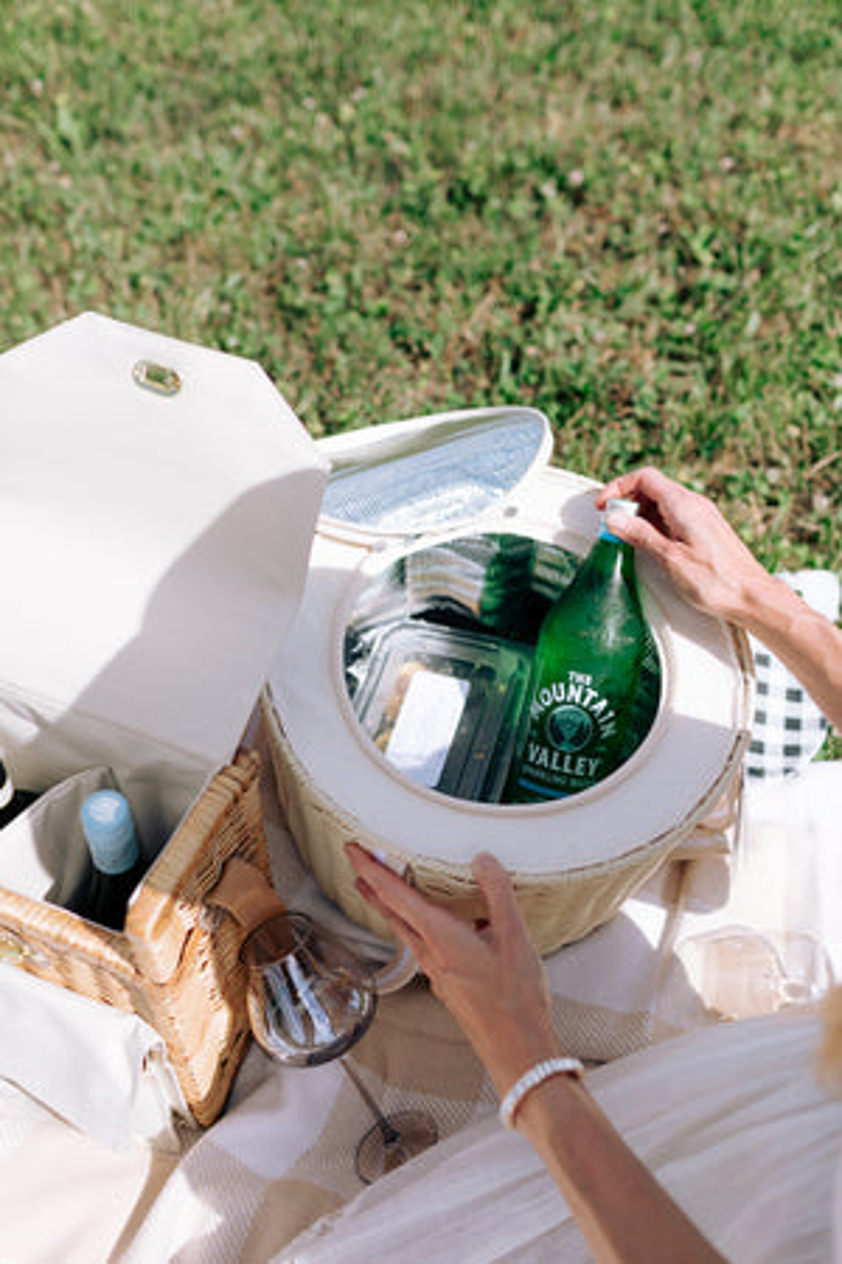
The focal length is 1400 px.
Q: Straight-line distance, the wine glass at column 324, row 1023 to the green glass bottle at column 582, row 678?
A: It's about 0.341m.
Q: How long is it, the white beaded bracelet?
A: Maybe 0.058m.
Q: Grasp planning: width of the green glass bottle at column 582, row 678?
A: Around 0.084m, I'd say.
Q: How far from the camera would you say the wine glass at column 324, row 1023 is?
A: About 0.978m.
Q: Check whether the wine glass at column 324, row 1023 measures more than 0.2m from side to side.
A: No
Q: Hey, which is nearer the camera, the green glass bottle at column 582, row 678 or the white beaded bracelet?
A: The closer one is the white beaded bracelet.
